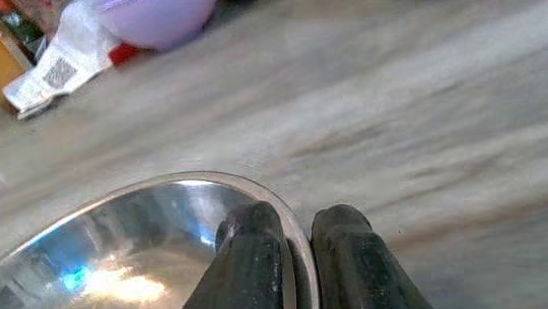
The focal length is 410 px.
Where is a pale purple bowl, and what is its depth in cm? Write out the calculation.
Position in the image: (154, 10)
Edges: (97, 11), (211, 11)
Span in the image = 211 - 97 = 114 px
Real span ≈ 10.6 cm
Distance from the camera = focal length · real span / span in the image = 410 · 10.6 / 114 = 38.1 cm
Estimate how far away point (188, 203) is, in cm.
15.9
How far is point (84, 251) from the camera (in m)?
0.177
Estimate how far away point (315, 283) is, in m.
0.085
